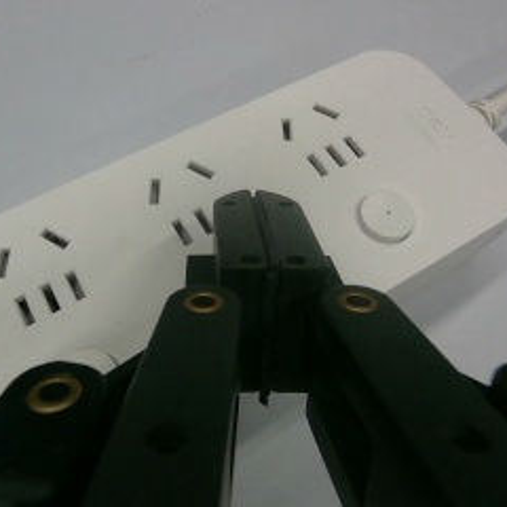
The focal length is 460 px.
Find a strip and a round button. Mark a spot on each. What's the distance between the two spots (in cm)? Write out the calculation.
Strip: at (91, 212), depth ≈ 12.0 cm
Round button: at (387, 212), depth ≈ 12.1 cm
Offset in the image plane ≈ 7.8 cm
Depth offset = 12.1 − 12.0 = 0.1 cm
Distance = √(offset in the image plane² + depth offset²) = √(7.8² + 0.1²) = 7.8 cm
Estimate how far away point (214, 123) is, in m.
0.133
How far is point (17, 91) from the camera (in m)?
0.177
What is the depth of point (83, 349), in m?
0.104
